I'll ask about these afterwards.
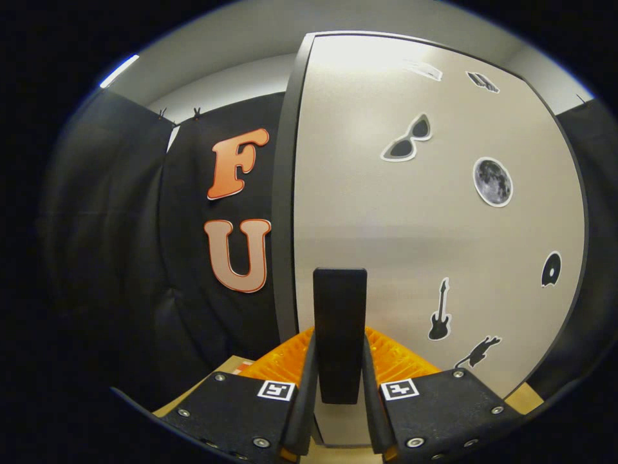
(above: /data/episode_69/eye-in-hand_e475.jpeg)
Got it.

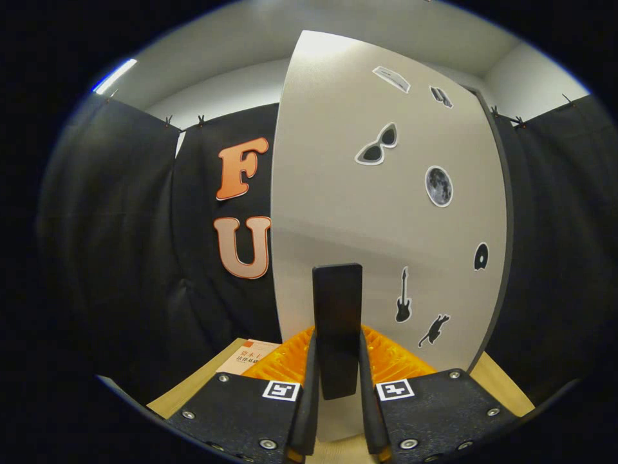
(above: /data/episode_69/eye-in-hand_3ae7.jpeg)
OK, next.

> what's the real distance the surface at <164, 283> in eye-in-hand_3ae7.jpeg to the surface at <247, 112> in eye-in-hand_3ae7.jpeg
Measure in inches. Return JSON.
{"value_in": 43.7}
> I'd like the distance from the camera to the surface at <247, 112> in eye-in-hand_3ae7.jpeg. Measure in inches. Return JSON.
{"value_in": 37.6}
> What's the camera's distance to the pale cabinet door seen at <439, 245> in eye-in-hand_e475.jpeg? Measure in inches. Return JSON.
{"value_in": 5.5}
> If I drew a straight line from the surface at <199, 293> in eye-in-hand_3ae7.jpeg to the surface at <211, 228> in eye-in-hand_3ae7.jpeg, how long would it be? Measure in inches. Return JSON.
{"value_in": 15.5}
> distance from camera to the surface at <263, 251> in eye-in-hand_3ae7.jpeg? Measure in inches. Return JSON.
{"value_in": 34.6}
